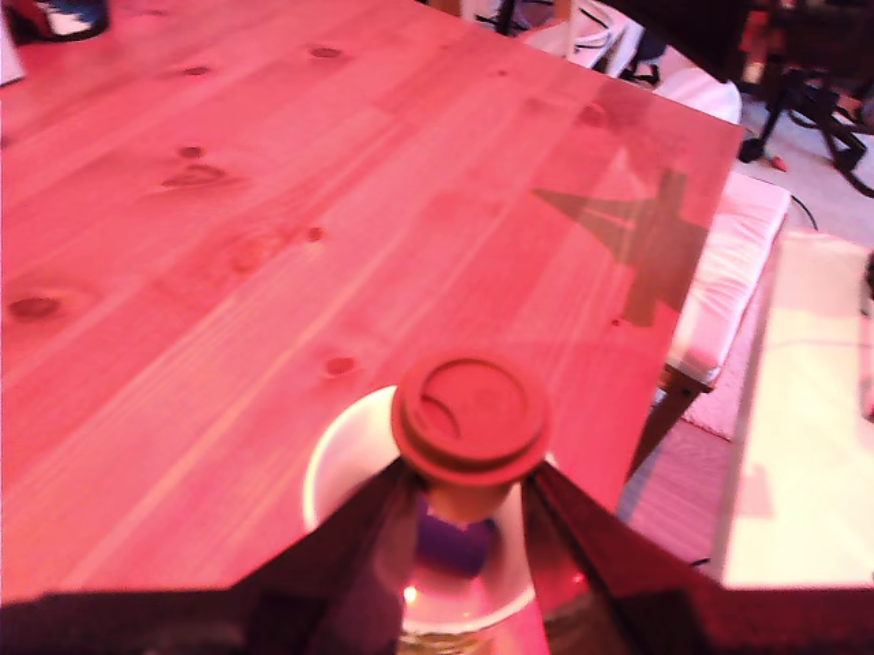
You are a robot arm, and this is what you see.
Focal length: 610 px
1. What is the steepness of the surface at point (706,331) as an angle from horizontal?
approx. 2 deg
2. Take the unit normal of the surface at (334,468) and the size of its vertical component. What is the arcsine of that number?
approx. 24 deg
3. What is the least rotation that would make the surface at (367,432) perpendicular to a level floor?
approx. 18 deg
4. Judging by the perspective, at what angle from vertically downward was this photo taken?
approx. 42 deg
